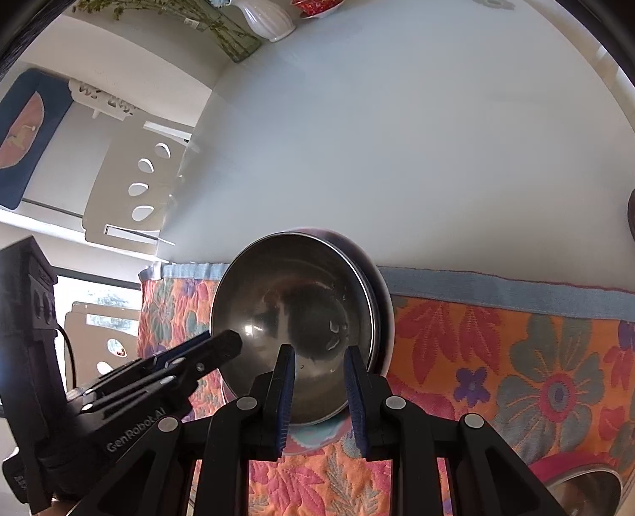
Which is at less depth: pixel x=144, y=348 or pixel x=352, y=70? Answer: pixel x=352, y=70
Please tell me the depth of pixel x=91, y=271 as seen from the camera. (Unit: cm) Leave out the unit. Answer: 41.1
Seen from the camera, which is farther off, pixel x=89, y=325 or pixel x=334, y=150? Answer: pixel x=89, y=325
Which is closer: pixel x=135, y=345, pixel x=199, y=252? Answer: pixel x=199, y=252
